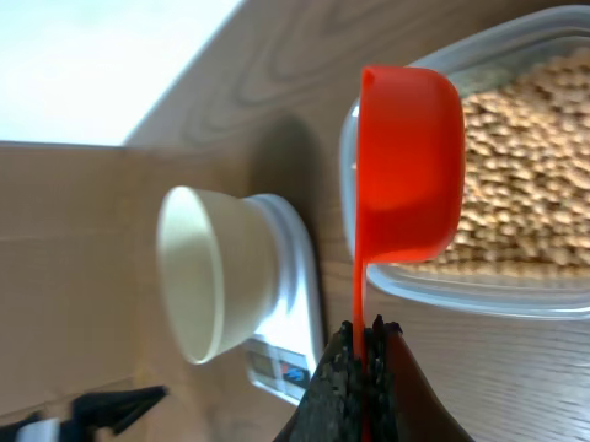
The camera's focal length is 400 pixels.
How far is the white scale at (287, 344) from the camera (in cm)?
43.0
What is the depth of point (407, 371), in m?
0.070
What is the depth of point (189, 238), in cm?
43.8
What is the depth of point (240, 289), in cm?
33.0
